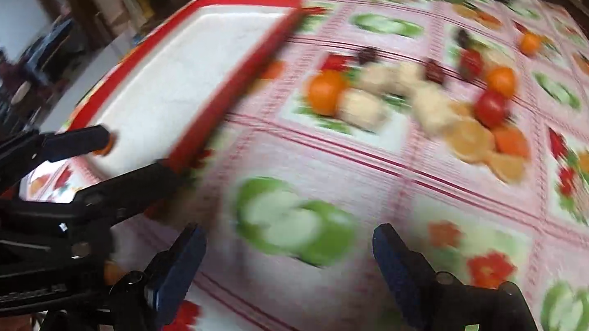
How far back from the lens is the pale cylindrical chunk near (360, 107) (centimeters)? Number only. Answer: 16.7
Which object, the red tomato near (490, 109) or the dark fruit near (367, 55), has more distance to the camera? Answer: dark fruit
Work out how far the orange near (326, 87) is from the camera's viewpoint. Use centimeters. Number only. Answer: 17.3
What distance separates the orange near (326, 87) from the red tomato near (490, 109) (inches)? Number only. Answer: 5.2
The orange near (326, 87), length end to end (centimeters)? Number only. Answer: 3.5
